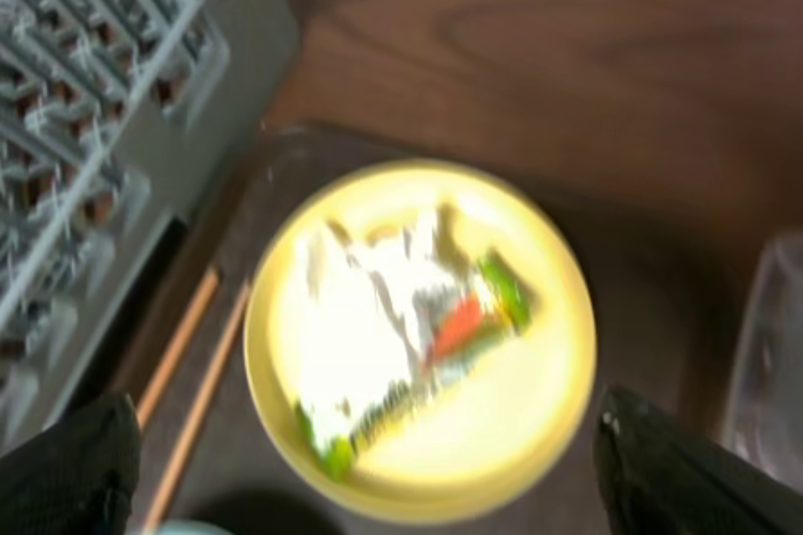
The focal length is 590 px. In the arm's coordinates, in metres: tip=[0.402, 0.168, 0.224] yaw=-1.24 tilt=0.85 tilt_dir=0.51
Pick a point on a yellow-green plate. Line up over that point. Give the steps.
Yellow-green plate: pixel (445, 469)
Where the gripper would land: (442, 465)
Gap right in the image ≈ 0.001 m
Gap up in the image ≈ -0.001 m
Image right, in the arm's axes = (cos(yaw), sin(yaw)) = (cos(-1.24), sin(-1.24)) = (0.325, -0.946)
Image up, in the arm's axes = (-sin(yaw), cos(yaw)) = (0.946, 0.325)
Move = gap right × image right + gap up × image up = 0.001 × (0.325, -0.946) + (-0.001) × (0.946, 0.325) = (-0.001, -0.001) m
Goal = tip + move = (0.402, 0.168) + (-0.001, -0.001) = (0.401, 0.167) m
Length of the move = √((-0.001)² + (-0.001)²) = 0.001 m
Lined up before moving (within 0.02 m)? 0.001 < 0.02, so yes
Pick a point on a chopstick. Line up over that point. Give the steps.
Chopstick: pixel (198, 411)
Where the gripper would land: (442, 465)
Gap right in the image ≈ -0.138 m
Gap up in the image ≈ 0.027 m
Image right, in the arm's axes = (cos(yaw), sin(yaw)) = (cos(-1.24), sin(-1.24)) = (0.325, -0.946)
Image up, in the arm's axes = (-sin(yaw), cos(yaw)) = (0.946, 0.325)
Move = gap right × image right + gap up × image up = -0.138 × (0.325, -0.946) + 0.027 × (0.946, 0.325) = (-0.019, 0.139) m
Goal = tip + move = (0.402, 0.168) + (-0.019, 0.139) = (0.383, 0.307) m
Length of the move = √((-0.019)² + 0.139²) = 0.140 m
Lined up before moving (within 0.02 m)? 0.140 ≥ 0.02, so no
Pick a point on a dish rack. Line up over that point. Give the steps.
Dish rack: pixel (42, 47)
Where the gripper would land: (442, 465)
Gap right in the image ≈ -0.277 m
Gap up in the image ≈ 0.281 m
Image right, in the arm's axes = (cos(yaw), sin(yaw)) = (cos(-1.24), sin(-1.24)) = (0.325, -0.946)
Image up, in the arm's axes = (-sin(yaw), cos(yaw)) = (0.946, 0.325)
Move = gap right × image right + gap up × image up = -0.277 × (0.325, -0.946) + 0.281 × (0.946, 0.325) = (0.176, 0.353) m
Goal = tip + move = (0.402, 0.168) + (0.176, 0.353) = (0.578, 0.521) m
Length of the move = √(0.176² + 0.353²) = 0.394 m
Lined up before moving (within 0.02 m)? 0.394 ≥ 0.02, so no
